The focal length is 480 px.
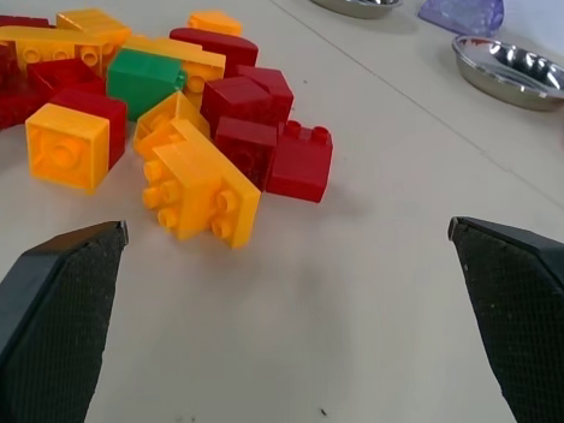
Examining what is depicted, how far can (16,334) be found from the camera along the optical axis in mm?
59

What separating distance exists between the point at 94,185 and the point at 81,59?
0.309 feet

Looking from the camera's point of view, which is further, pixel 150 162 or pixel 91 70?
pixel 91 70

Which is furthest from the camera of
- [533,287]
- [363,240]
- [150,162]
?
[363,240]

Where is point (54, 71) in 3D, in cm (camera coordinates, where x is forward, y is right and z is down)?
(25.6, -12.5, -7.7)

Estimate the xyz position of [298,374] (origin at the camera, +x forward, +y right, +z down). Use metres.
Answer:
(0.174, 0.006, 0.060)

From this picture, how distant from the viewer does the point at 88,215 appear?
210 millimetres

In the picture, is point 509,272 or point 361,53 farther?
point 361,53

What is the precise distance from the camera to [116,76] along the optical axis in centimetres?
25.3

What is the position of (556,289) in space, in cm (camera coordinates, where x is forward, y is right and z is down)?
(7.0, 4.0, 1.1)

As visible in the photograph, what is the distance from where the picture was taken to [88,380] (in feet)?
0.261

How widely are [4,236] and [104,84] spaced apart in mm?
112

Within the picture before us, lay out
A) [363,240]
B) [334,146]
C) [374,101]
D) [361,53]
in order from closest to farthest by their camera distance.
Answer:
1. [363,240]
2. [334,146]
3. [374,101]
4. [361,53]

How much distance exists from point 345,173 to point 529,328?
0.216m

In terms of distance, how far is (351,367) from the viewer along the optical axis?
0.596 feet

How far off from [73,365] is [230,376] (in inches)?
3.93

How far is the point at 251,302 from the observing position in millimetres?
194

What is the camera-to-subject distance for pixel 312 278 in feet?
0.697

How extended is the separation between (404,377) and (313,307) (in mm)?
45

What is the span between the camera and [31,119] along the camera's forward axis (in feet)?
0.660

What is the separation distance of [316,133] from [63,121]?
125 millimetres

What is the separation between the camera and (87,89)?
10.11 inches
